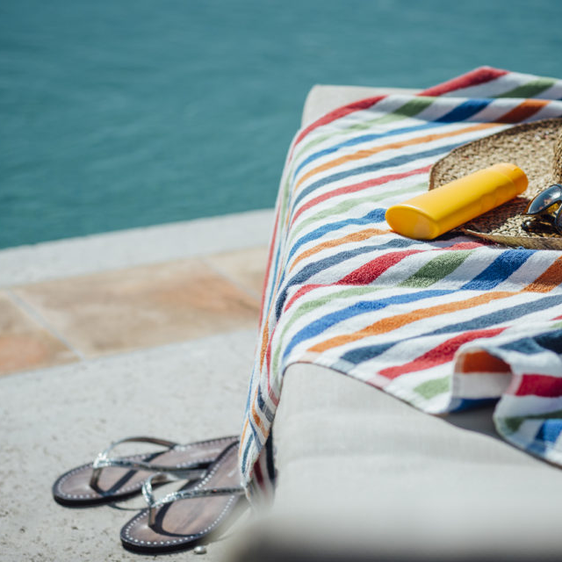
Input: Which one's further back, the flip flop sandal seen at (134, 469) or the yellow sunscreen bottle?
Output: the flip flop sandal
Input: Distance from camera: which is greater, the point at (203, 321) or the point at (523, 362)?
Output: the point at (203, 321)
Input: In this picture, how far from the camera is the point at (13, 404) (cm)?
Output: approx. 146 cm
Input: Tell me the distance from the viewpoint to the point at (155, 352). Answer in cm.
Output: approx. 161 cm
